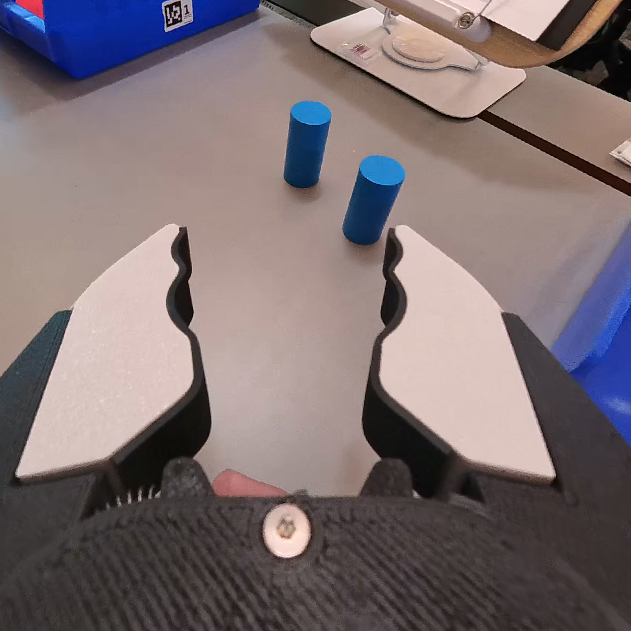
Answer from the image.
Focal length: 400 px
distance to the point at column 475, row 145 minus distance to the point at column 128, row 426 (mm) ... 307
camera depth of the point at column 63, row 297 (mm) ... 239
lens-to-point at column 355, row 426 distance (mm) ... 233
the point at column 455, row 163 or the point at column 69, row 195 in front ... point at column 69, row 195
distance between the point at column 355, row 426 and the point at column 475, row 145 (mm) ... 296
the point at column 416, row 442 range from camera (mm) ... 73
Euclidean distance the point at column 455, row 163 to the point at column 416, row 442 (mm) ... 345
